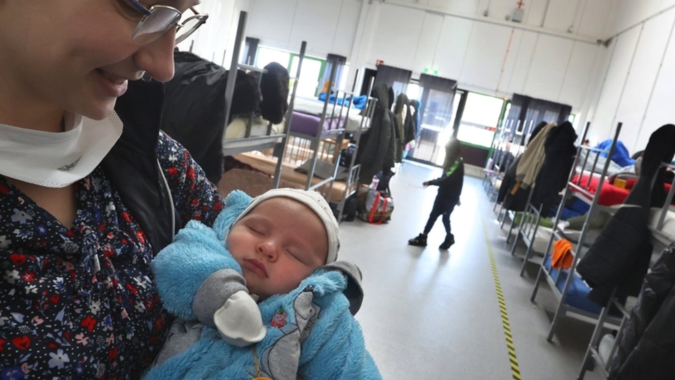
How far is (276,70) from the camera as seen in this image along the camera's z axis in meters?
4.00

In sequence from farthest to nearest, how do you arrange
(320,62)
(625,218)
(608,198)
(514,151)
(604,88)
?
(320,62) → (604,88) → (514,151) → (608,198) → (625,218)

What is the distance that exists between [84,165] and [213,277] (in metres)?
0.31

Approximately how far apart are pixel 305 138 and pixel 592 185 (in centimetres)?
309

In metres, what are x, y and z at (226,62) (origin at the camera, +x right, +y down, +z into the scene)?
(-3.04, -3.50, 14.16)

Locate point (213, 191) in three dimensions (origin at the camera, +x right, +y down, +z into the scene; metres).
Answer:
(-0.33, 0.01, 1.36)

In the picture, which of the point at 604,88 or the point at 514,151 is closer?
the point at 514,151

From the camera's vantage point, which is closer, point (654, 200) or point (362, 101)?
point (654, 200)

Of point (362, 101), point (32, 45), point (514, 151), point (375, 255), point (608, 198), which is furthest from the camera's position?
point (514, 151)

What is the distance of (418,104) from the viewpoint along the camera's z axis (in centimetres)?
1139

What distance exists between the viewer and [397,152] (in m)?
7.70

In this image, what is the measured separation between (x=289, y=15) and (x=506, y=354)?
1351 cm

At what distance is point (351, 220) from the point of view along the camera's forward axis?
21.8 feet

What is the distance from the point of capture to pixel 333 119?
585 cm

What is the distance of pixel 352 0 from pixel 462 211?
8288 millimetres

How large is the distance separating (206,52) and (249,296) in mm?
13466

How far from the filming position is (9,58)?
0.74m

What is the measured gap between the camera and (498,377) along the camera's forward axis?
3286 mm

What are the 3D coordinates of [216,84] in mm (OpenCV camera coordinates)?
(-749, -653, 3205)

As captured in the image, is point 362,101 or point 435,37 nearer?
point 362,101

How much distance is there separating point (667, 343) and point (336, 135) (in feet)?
14.7

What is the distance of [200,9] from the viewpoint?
12.3 meters

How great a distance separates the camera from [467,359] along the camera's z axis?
3.47 metres
